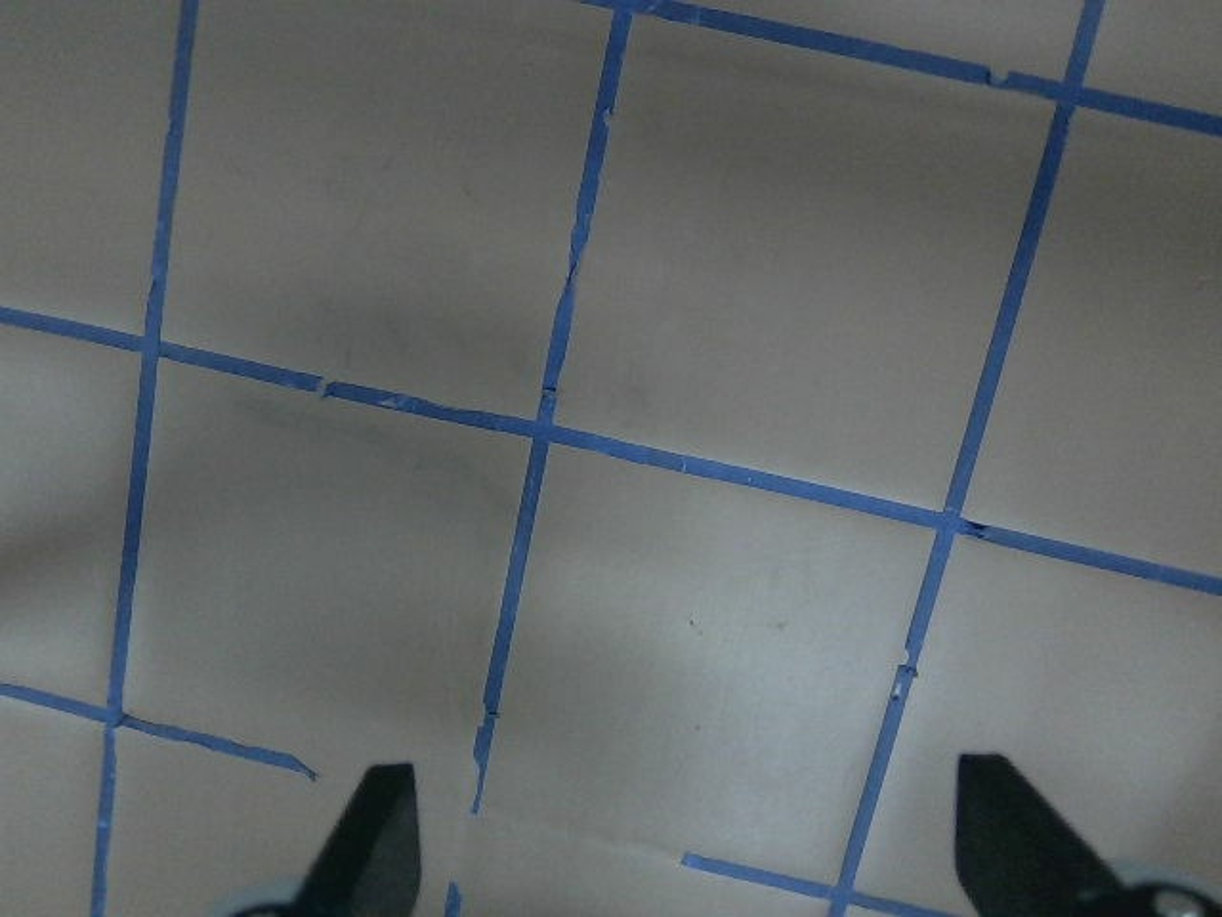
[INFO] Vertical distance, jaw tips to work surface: 359 mm
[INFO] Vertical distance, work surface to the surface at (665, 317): 0 mm
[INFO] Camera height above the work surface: 507 mm
